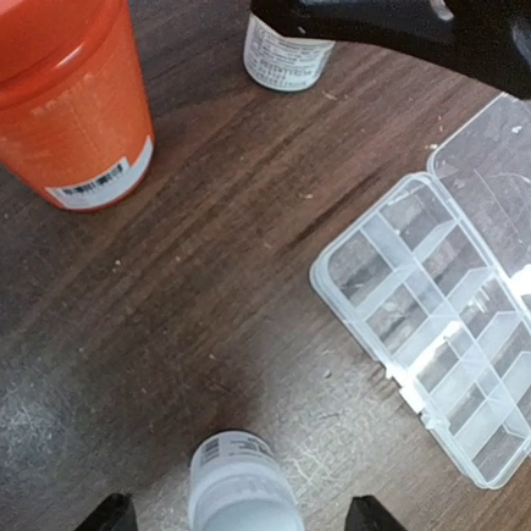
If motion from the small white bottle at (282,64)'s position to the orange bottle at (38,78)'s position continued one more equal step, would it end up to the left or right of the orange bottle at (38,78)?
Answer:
Left.
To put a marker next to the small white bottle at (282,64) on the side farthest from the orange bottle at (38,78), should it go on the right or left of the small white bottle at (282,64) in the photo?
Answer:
Right.
